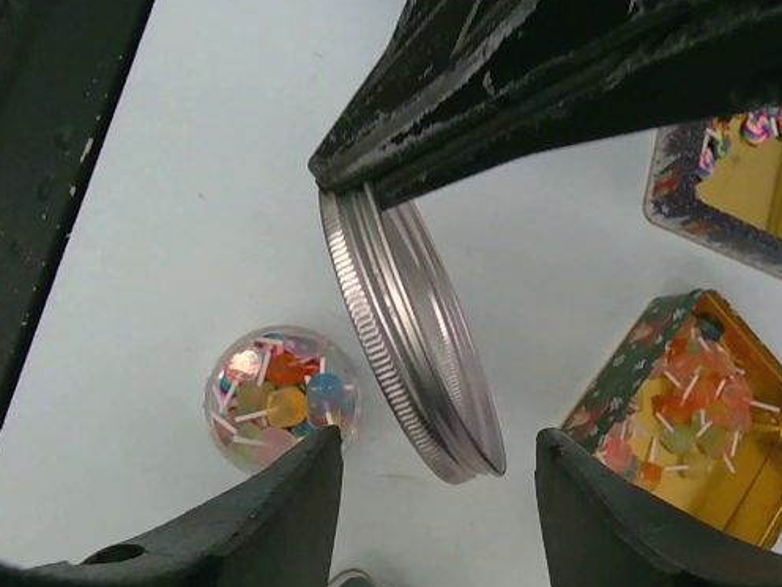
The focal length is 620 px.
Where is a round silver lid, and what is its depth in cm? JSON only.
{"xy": [398, 292], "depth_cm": 11.4}
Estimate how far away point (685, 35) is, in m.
0.09
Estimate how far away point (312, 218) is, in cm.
39.0
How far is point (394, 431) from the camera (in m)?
0.40
